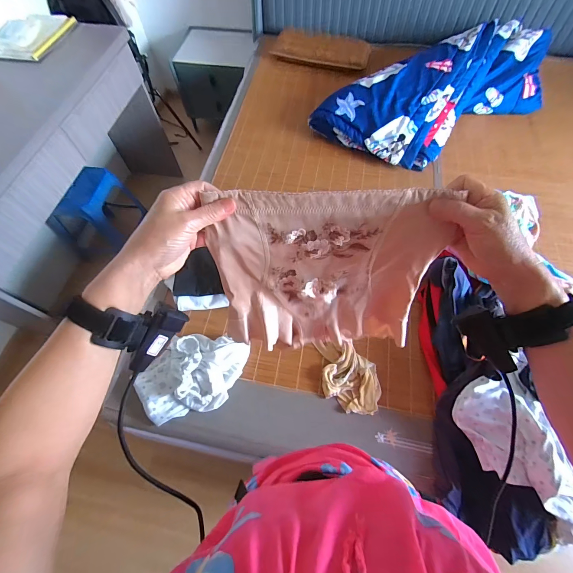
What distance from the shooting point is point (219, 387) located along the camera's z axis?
0.770 meters

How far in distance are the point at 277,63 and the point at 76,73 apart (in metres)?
0.937

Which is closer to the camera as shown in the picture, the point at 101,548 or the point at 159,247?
the point at 159,247

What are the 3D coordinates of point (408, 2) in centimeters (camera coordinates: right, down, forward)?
(63.6, -147.8, 153.6)

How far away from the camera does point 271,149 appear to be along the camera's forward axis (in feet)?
4.232

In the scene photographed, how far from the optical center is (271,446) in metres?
0.788

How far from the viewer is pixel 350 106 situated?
1.200m

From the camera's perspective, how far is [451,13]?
1.541m

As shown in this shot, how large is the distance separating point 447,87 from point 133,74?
136.9 cm

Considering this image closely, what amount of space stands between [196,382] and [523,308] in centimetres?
69.7

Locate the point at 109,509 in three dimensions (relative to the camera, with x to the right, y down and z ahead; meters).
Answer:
(-0.635, 0.803, 1.059)

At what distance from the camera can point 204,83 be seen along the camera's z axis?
1.908m

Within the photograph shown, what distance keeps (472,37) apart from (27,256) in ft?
6.512

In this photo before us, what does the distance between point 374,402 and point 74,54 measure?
5.495 ft

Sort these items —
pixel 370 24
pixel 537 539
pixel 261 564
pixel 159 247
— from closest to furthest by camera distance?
pixel 261 564
pixel 159 247
pixel 537 539
pixel 370 24

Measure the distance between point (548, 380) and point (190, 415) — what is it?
2.582ft

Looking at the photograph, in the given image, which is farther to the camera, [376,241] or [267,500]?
[376,241]

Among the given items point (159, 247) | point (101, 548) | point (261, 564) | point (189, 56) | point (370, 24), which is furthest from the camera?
point (189, 56)

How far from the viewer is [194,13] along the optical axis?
2.116 meters

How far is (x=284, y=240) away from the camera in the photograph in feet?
1.137

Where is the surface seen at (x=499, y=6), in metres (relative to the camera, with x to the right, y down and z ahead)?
(1.106, -1.456, 1.534)

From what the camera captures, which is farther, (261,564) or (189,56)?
(189,56)

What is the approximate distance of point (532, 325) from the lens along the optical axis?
0.303 metres
